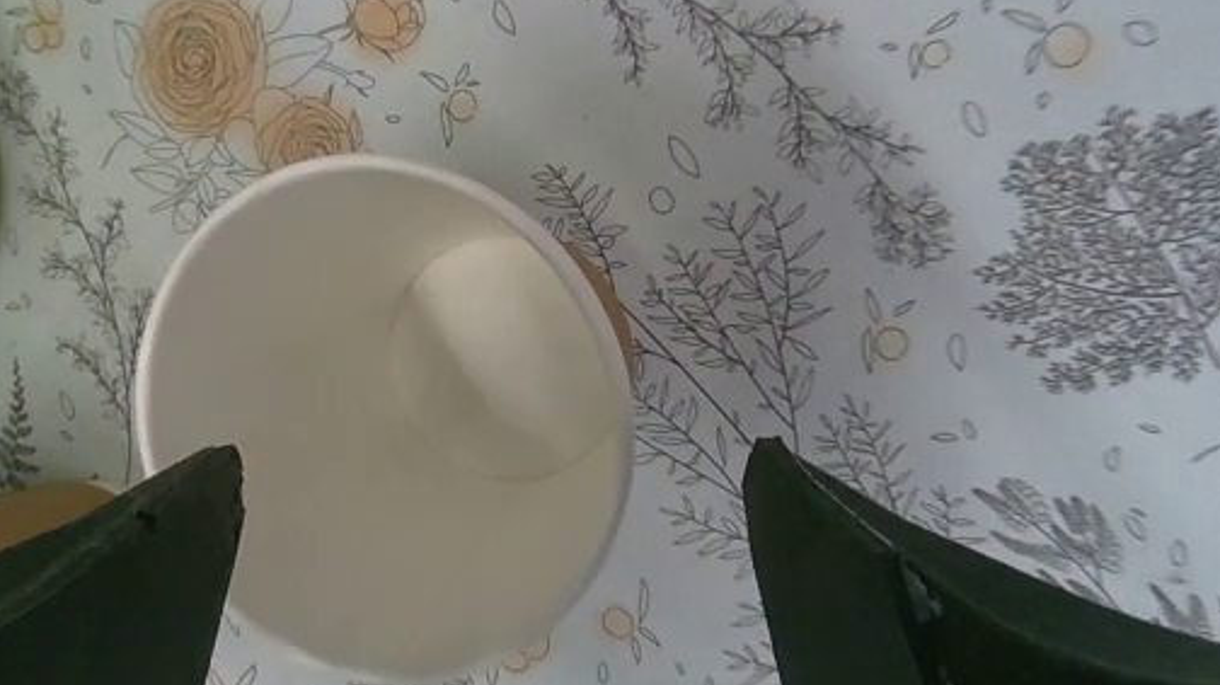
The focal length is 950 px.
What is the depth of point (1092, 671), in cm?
6.5
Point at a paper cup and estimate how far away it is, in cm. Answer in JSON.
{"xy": [407, 359], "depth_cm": 25.1}
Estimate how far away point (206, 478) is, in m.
0.134
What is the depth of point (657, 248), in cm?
23.0
